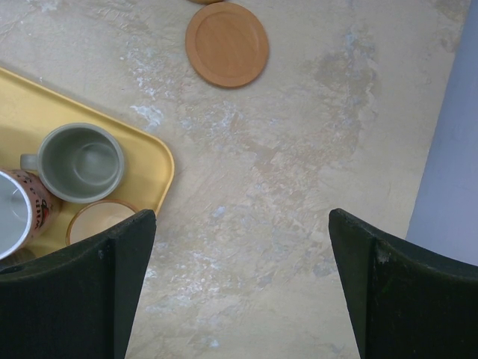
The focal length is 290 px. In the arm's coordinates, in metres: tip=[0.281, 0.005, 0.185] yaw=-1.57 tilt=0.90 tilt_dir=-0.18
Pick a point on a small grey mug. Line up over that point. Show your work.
Small grey mug: pixel (78, 162)
Going straight down, the gripper lands at: (207, 196)
Error right in the image ≈ -0.126 m
Error up in the image ≈ 0.035 m
Image right, in the arm's axes = (cos(yaw), sin(yaw)) = (cos(-1.57), sin(-1.57)) = (0.001, -1.000)
Image up, in the arm's axes = (-sin(yaw), cos(yaw)) = (1.000, 0.001)
Move = error right × image right + error up × image up = -0.126 × (0.001, -1.000) + 0.035 × (1.000, 0.001) = (0.035, 0.126) m
New position = tip + move = (0.281, 0.005) + (0.035, 0.126) = (0.316, 0.131) m
Distance to move = √(0.035² + 0.126²) = 0.131 m
Already lined up (within 0.02 m)? 0.131 ≥ 0.02, so no
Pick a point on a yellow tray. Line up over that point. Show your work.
Yellow tray: pixel (33, 110)
Going straight down, the gripper lands at: (207, 196)
Error right in the image ≈ -0.167 m
Error up in the image ≈ 0.084 m
Image right, in the arm's axes = (cos(yaw), sin(yaw)) = (cos(-1.57), sin(-1.57)) = (0.001, -1.000)
Image up, in the arm's axes = (-sin(yaw), cos(yaw)) = (1.000, 0.001)
Move = error right × image right + error up × image up = -0.167 × (0.001, -1.000) + 0.084 × (1.000, 0.001) = (0.084, 0.167) m
New position = tip + move = (0.281, 0.005) + (0.084, 0.167) = (0.365, 0.172) m
Distance to move = √(0.084² + 0.167²) = 0.187 m
Already lined up (within 0.02 m)? 0.187 ≥ 0.02, so no
